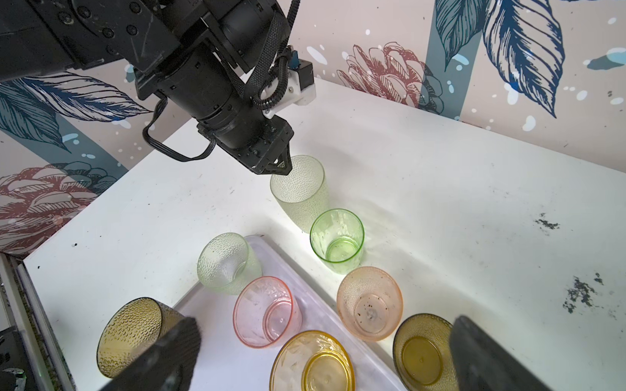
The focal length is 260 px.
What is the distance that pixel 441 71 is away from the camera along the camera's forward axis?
18.37 inches

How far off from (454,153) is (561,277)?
0.747 feet

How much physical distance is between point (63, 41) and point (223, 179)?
39.2 cm

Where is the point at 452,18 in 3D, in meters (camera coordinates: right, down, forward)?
(0.231, -0.275, 0.397)

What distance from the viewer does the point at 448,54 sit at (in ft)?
1.440

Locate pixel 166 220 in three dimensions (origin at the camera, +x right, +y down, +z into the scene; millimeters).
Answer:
(-288, 45, 526)

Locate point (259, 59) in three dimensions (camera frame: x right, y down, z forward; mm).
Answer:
(-46, -112, 220)

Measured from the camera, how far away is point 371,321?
35.0cm

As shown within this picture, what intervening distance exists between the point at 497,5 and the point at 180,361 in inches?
20.31

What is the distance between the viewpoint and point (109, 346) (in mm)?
323

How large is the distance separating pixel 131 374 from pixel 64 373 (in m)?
0.522

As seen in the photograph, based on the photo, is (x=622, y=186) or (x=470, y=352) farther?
(x=622, y=186)

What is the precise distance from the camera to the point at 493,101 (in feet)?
1.450

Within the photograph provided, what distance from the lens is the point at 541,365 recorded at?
288 millimetres

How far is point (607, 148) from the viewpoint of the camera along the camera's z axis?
37.8 centimetres

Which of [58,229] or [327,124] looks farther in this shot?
[58,229]

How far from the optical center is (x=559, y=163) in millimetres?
400

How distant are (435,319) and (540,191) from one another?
0.937 feet

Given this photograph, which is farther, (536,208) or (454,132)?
(454,132)

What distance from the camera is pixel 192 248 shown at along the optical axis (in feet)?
1.564

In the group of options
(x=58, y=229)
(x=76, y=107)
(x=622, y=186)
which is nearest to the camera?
(x=622, y=186)

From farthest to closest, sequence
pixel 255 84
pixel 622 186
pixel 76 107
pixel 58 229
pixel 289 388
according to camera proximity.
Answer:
1. pixel 58 229
2. pixel 76 107
3. pixel 622 186
4. pixel 289 388
5. pixel 255 84

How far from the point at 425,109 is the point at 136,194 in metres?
0.658
